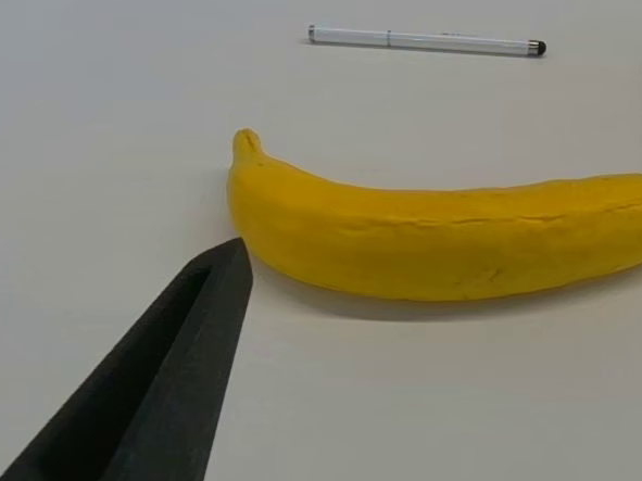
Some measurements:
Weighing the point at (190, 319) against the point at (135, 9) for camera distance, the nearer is the point at (190, 319).
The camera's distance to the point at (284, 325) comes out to 295 millimeters.
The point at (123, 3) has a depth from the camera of 573 millimeters.
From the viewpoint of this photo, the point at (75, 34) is 532 millimeters away.
